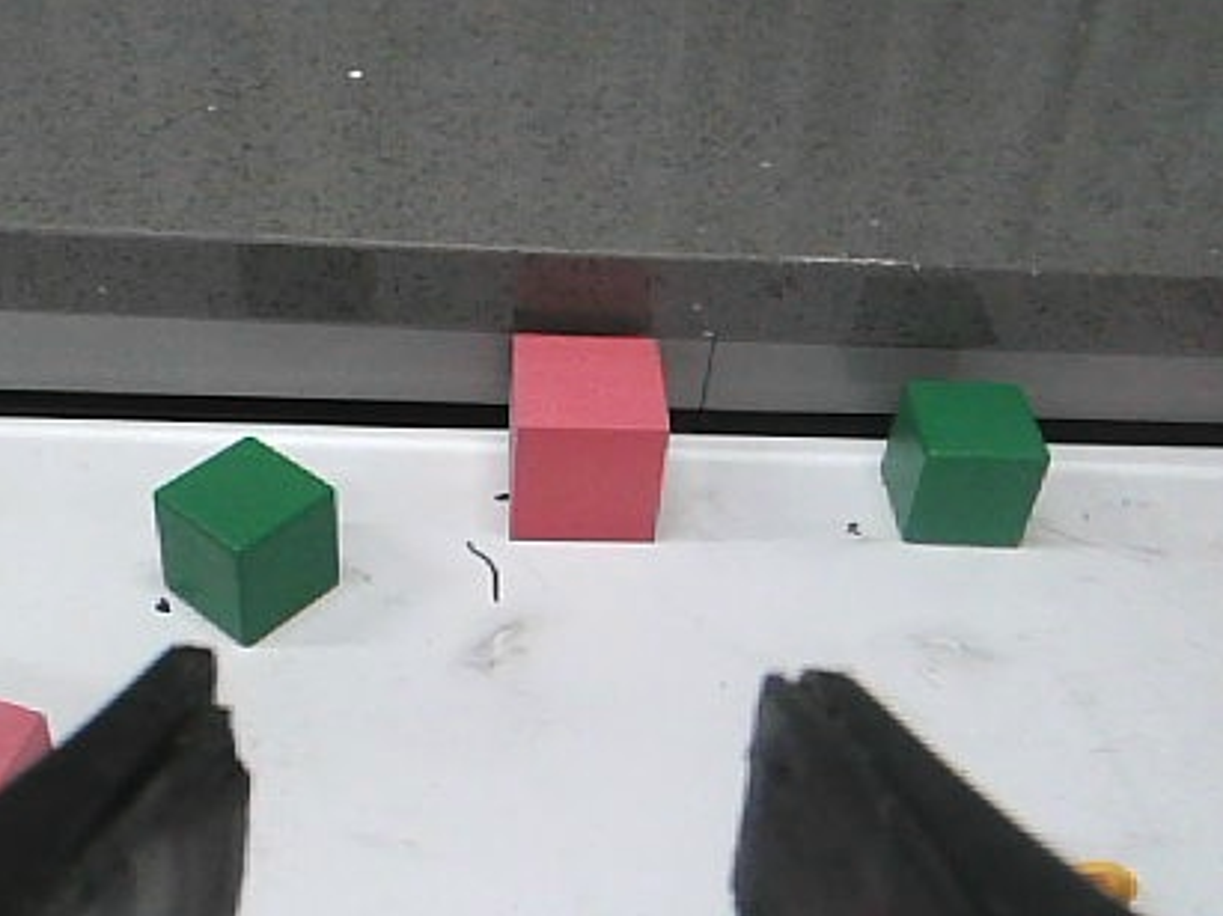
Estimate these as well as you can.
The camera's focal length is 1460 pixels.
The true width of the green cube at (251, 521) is 2.8 inches.
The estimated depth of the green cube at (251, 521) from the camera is 20.5 inches.
